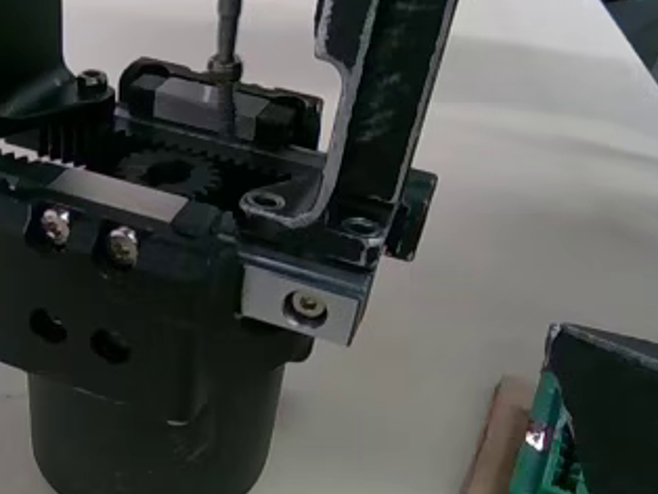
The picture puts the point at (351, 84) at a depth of 9.7cm.
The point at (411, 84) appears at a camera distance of 9.8cm.
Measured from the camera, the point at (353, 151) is 10.5cm away.
